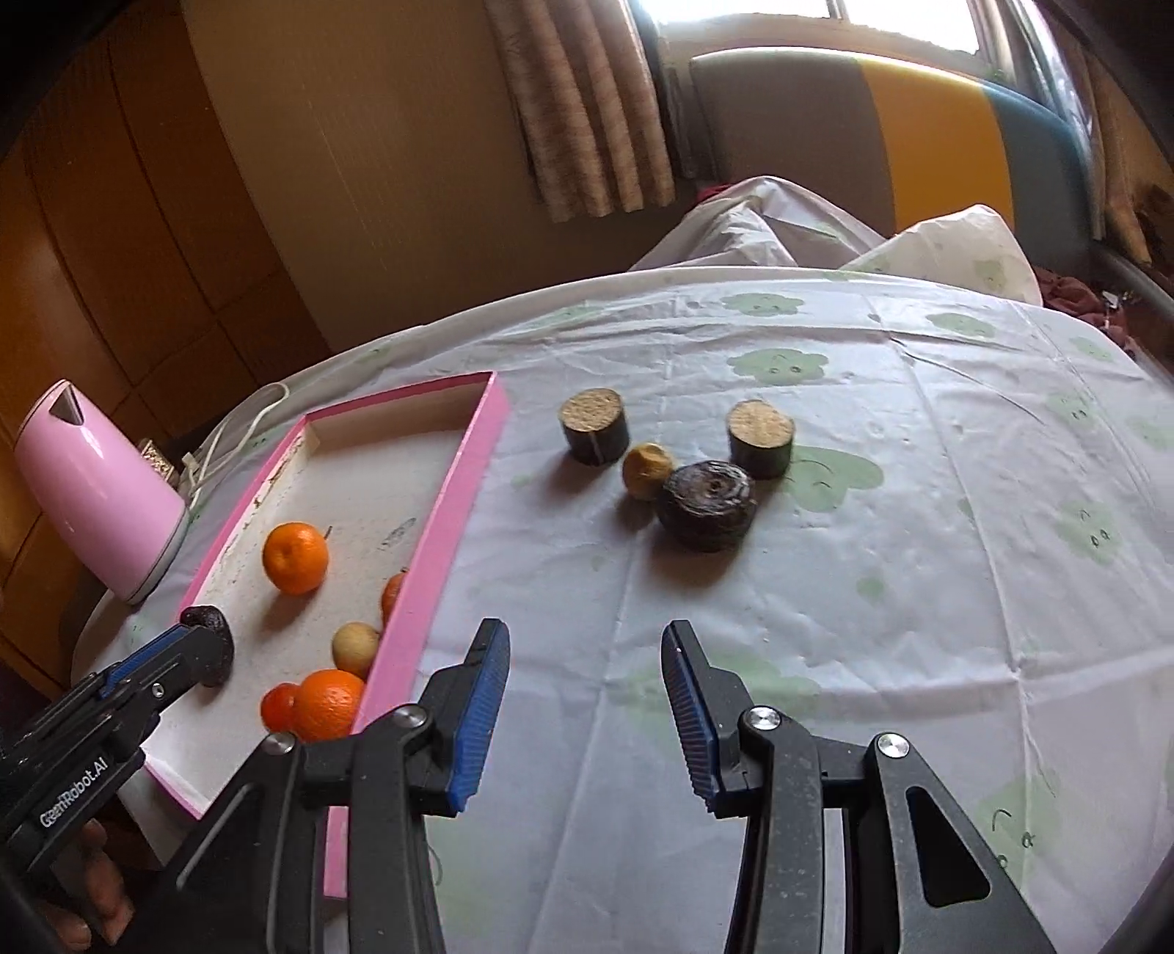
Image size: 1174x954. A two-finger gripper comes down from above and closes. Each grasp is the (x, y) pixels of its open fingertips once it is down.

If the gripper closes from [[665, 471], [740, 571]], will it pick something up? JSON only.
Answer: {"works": false, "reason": "blocked"}

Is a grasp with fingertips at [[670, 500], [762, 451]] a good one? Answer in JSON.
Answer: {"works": false, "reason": "finger_hits_object"}

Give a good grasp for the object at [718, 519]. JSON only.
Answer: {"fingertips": [[632, 515], [779, 510]]}

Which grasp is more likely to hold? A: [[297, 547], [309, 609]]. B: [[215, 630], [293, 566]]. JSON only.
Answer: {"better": "A", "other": "finger_hits_object"}

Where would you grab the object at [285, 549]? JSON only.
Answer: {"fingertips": [[271, 612], [344, 526]]}

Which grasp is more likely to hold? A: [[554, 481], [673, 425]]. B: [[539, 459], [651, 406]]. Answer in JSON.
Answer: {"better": "B", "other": "slips"}

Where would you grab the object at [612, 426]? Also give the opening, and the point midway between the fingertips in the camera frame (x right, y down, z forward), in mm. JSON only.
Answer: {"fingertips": [[547, 445], [646, 418]], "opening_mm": 56, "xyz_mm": [8, -44, 244]}

